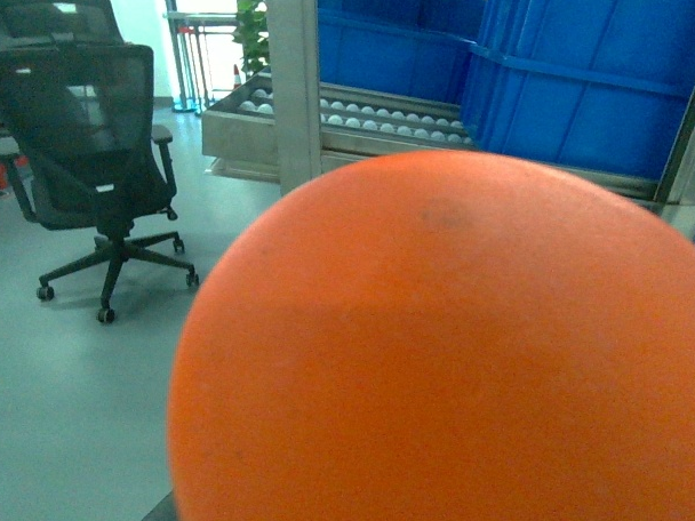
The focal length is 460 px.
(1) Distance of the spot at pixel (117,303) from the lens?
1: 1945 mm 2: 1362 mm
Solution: 1
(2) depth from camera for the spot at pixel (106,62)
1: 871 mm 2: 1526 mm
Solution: 2
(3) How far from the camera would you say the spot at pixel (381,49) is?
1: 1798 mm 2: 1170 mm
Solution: 2
